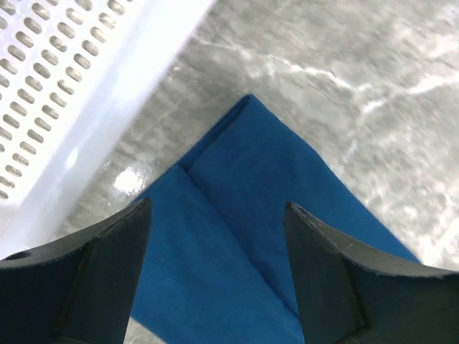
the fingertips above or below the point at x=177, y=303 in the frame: Above.
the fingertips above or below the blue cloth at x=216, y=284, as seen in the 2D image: Above.
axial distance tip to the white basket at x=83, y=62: 3 inches.
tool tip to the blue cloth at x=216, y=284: 4 inches.
